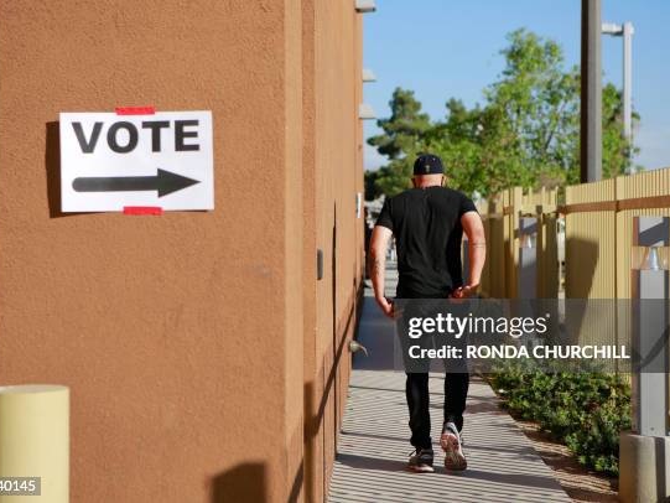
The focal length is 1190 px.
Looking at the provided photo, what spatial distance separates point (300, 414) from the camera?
5.04m

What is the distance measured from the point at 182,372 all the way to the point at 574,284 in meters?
9.12

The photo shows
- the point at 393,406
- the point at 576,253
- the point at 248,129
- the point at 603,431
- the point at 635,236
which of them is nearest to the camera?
the point at 248,129

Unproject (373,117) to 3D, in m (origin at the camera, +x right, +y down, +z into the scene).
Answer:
(0.55, -1.94, 17.11)

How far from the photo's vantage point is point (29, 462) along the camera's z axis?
11.7 ft

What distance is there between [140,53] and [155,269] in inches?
31.0

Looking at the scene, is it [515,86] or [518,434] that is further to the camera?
[515,86]

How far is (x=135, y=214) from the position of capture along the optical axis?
4.35 meters

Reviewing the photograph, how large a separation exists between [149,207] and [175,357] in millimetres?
558

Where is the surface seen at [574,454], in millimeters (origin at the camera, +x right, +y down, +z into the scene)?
(1693, 1435, 8412)

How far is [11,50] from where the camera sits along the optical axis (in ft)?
14.1

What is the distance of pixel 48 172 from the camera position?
14.3 feet

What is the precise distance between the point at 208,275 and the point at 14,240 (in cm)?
72

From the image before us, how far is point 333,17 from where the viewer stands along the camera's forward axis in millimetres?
7891

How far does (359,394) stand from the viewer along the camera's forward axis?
11.1m

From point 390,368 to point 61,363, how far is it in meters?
9.22

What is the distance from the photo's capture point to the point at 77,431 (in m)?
4.35

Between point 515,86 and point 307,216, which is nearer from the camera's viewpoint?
point 307,216

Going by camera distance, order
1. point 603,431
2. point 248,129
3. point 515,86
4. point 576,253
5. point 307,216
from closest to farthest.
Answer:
1. point 248,129
2. point 307,216
3. point 603,431
4. point 576,253
5. point 515,86

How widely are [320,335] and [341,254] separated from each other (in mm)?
3601

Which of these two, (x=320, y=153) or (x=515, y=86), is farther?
(x=515, y=86)

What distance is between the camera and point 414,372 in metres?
7.52

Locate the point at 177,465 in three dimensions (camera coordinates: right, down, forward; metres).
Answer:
(-0.58, 0.78, 4.35)
